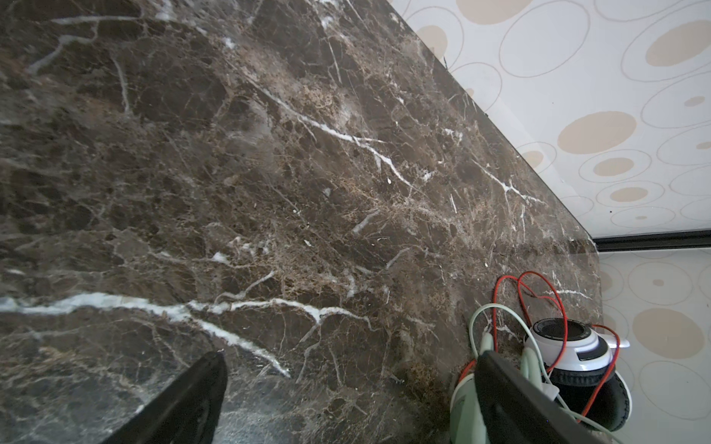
**Question:** distance from camera to the spot at 468,156? Use centimetres.
**Answer:** 39.6

**Question:** Estimate how far from the lens the spot at 571,372 is. Use centimetres.
**Answer:** 33.6

**Question:** Kindly provide the distance between the spot at 258,38 and the spot at 571,372. Use centimetres.
**Answer:** 50.4

